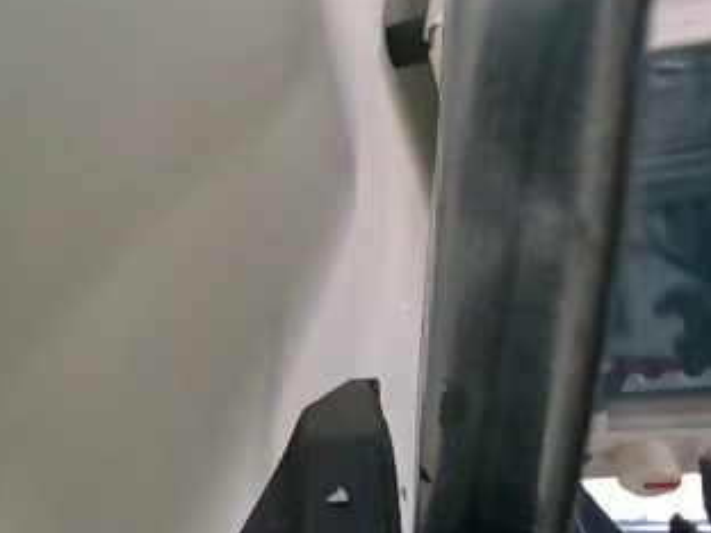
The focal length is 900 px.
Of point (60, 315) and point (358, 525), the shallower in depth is point (358, 525).
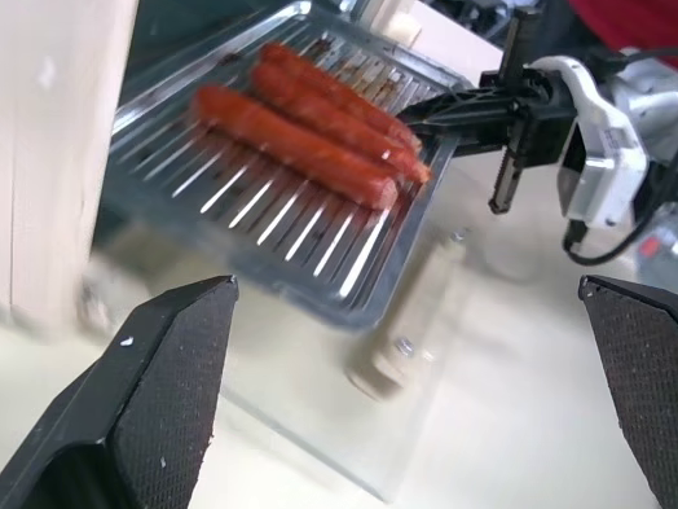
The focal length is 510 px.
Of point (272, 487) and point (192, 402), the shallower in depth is point (192, 402).
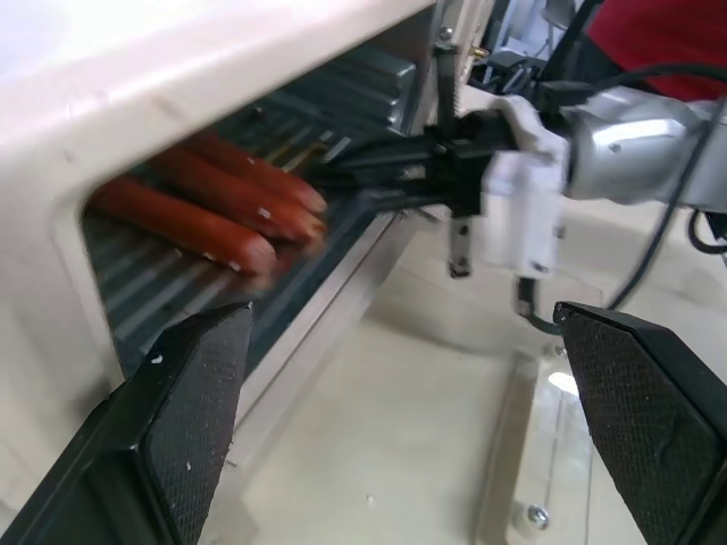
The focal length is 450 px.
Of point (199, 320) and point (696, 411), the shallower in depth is point (696, 411).
